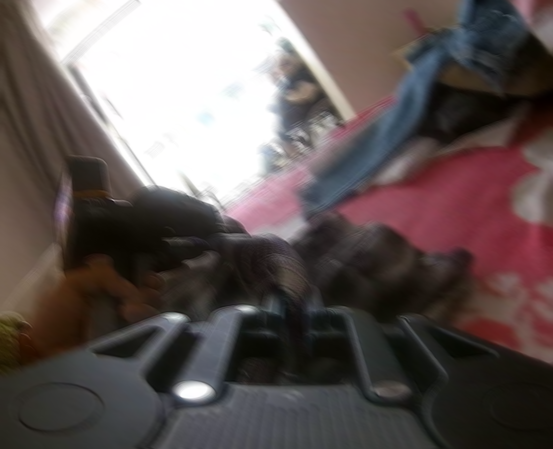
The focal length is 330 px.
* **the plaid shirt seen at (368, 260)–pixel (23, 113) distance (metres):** 1.99
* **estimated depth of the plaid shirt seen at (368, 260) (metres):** 0.22
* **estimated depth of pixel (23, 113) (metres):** 1.40
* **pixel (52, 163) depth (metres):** 1.49
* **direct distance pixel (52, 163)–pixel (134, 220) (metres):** 1.68
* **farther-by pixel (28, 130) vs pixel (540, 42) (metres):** 1.21
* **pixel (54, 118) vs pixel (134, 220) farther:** pixel (54, 118)
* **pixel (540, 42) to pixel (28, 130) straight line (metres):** 2.06
